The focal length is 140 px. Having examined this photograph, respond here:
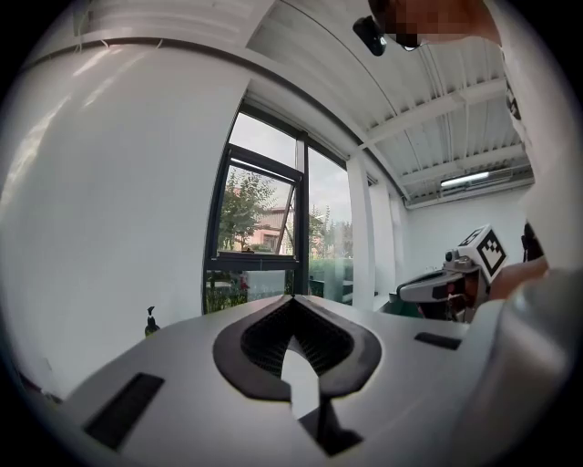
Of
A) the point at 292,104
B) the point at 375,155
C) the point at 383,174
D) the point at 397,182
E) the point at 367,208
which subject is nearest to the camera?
the point at 292,104

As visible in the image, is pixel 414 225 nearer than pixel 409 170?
No

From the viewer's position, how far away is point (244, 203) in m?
1.03

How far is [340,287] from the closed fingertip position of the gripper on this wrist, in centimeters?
186.1

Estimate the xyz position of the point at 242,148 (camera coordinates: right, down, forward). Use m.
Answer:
(-0.394, -0.647, 0.960)

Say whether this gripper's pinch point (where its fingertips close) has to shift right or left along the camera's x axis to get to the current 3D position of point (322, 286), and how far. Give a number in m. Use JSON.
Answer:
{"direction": "right", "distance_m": 0.331}

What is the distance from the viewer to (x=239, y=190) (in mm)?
1012

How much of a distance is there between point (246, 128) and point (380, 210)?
2474mm

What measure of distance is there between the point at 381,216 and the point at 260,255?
2.32 metres

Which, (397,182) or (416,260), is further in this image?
(416,260)

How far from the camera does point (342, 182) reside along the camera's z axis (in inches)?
78.99

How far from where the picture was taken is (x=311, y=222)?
58.33 inches

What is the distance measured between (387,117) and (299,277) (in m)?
2.28

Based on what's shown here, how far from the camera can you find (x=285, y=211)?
124.1 cm

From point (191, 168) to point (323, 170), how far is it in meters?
1.61

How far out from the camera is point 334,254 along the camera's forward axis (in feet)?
5.55

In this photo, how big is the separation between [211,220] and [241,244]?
0.917 feet

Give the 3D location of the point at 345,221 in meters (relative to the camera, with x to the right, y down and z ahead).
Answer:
(0.773, -0.127, 1.925)

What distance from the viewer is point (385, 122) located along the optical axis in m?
1.37

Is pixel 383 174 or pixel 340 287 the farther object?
pixel 383 174

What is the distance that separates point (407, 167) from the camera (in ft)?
7.43

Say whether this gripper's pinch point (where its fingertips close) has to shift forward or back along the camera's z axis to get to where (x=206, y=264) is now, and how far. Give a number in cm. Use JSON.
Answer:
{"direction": "forward", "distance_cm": 61.8}

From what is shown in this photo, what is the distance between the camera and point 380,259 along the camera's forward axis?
217.9 cm

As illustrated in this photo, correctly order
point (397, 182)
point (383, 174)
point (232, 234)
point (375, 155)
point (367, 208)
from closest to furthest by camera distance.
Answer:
point (232, 234) < point (367, 208) < point (375, 155) < point (383, 174) < point (397, 182)

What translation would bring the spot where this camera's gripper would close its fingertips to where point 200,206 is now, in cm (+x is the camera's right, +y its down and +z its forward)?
(-42.0, -15.8, 43.7)

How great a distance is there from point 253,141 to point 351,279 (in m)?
2.12

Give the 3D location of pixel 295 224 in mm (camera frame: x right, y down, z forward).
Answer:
(27, -45, 1225)
